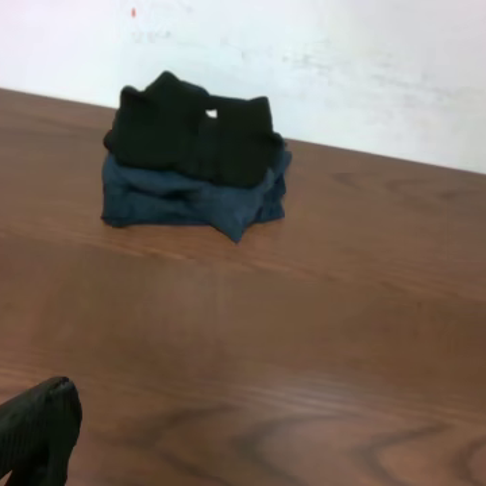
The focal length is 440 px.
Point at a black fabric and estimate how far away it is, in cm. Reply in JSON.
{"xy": [166, 137], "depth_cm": 55.1}
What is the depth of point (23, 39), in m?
0.70
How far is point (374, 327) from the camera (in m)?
0.53
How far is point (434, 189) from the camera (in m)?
0.78
